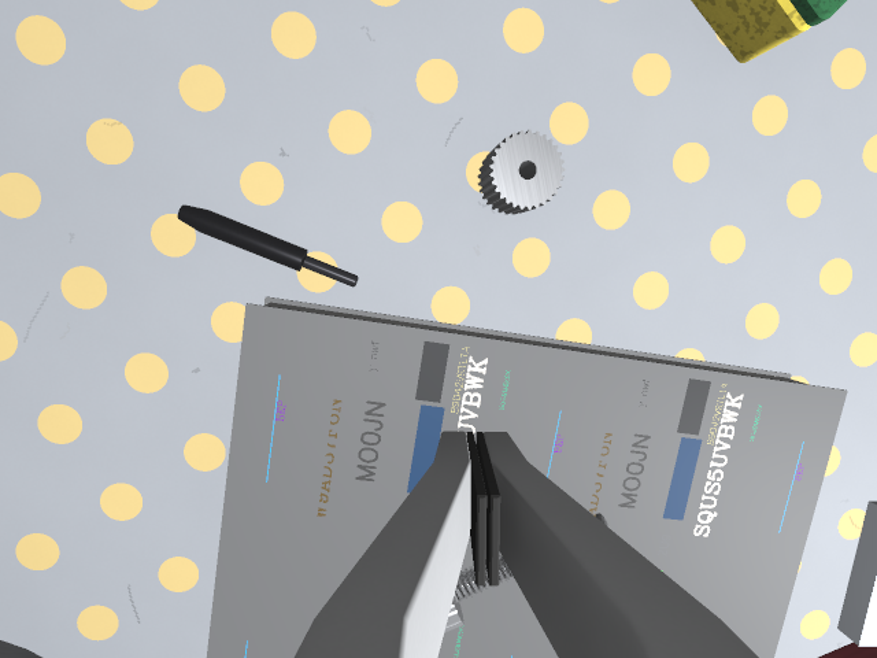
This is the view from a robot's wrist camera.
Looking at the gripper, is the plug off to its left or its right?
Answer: Left.
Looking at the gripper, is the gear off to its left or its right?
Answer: Right.
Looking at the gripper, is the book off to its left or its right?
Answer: Right.
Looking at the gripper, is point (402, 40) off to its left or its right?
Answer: Left.
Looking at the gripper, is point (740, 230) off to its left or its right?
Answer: Right.
